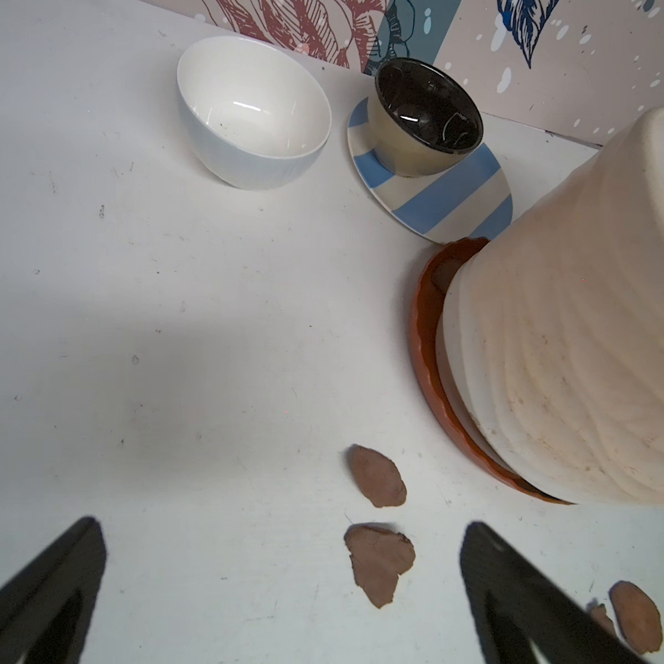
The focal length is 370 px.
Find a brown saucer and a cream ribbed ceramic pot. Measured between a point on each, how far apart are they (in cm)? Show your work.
Brown saucer: pixel (426, 357), depth ≈ 29.1 cm
Cream ribbed ceramic pot: pixel (624, 345), depth ≈ 17.6 cm
Gap in the image plane ≈ 5.2 cm
Depth gap = 29.1 - 17.6 = 11.5 cm
Total distance = sqrt(gap in the image plane^2 + depth gap^2) = sqrt(5.2^2 + 11.5^2) = 12.6 cm
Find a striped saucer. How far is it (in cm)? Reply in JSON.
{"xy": [452, 202], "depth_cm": 39.2}
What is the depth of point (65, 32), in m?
0.329
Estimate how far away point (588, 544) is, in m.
0.285
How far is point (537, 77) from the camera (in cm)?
52.0
